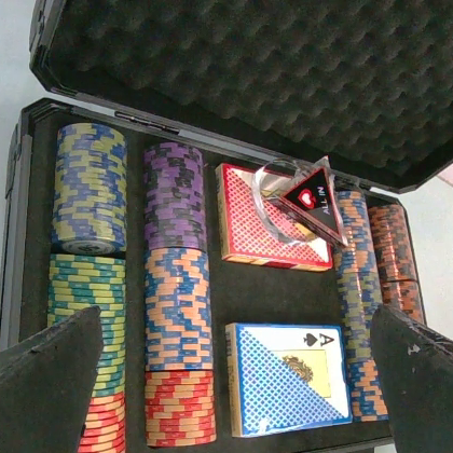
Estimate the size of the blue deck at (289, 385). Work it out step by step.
Real size ≈ 6.5 cm
Edge pixels: (285, 324), (292, 430)
Apparent size = √((292 - 285)² + (430 - 324)²) = 106 px
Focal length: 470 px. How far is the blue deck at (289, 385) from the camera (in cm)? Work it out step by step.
Depth = focal length · real size / apparent size = 470 · 6.5 / 106 = 28.8 cm
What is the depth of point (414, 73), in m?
0.33
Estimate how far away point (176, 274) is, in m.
0.26
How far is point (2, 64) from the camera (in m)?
0.30
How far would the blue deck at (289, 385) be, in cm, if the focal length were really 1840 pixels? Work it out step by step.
Depth = focal length · real size / apparent size = 1840 · 6.5 / 106 = 112.8 cm
